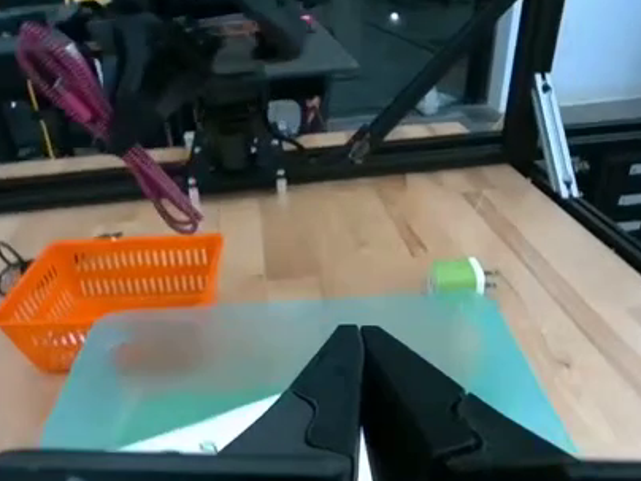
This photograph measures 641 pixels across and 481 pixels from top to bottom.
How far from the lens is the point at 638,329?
39.1 cm

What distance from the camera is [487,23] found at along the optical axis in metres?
0.566

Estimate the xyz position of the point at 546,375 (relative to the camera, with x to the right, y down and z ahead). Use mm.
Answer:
(155, 93, 354)

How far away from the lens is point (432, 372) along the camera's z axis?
8.1 cm

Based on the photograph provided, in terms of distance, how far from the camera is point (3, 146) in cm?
203.9

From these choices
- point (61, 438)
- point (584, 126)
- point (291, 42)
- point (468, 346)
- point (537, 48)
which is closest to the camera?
point (61, 438)

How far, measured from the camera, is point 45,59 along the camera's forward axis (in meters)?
0.276

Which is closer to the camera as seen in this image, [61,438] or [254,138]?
[61,438]

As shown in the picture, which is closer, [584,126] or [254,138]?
[254,138]

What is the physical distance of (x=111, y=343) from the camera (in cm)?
31.5

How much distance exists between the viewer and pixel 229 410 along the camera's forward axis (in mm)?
332

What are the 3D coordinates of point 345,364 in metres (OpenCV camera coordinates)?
(0.004, 0.020, 0.084)

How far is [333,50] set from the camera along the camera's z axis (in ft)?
3.477

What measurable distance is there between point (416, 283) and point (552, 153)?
270mm

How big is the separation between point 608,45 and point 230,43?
11.121 ft

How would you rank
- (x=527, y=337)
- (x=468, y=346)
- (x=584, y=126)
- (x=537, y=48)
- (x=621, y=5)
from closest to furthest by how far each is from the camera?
1. (x=468, y=346)
2. (x=527, y=337)
3. (x=537, y=48)
4. (x=584, y=126)
5. (x=621, y=5)

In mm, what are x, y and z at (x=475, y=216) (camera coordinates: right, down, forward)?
(164, -25, 556)

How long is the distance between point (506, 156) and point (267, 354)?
46.7 centimetres

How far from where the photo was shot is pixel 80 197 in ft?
2.011

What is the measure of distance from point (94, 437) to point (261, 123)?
0.431 meters

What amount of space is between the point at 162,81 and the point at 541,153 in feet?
1.661

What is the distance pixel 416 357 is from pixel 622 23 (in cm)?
361.7

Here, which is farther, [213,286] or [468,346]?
[213,286]
